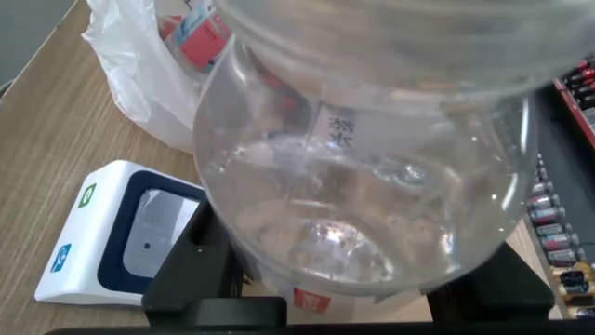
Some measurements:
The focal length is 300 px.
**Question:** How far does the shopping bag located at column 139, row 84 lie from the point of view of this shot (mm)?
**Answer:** 259 mm or so.

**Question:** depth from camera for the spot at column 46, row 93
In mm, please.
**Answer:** Close to 270 mm.

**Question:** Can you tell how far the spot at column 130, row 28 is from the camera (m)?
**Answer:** 0.226 m from the camera.

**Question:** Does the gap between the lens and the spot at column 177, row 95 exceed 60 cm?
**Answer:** No

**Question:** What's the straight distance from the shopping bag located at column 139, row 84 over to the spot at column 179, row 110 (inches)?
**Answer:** It comes to 1.5 in.

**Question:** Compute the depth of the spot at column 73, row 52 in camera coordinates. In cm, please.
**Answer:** Approximately 30.1 cm.

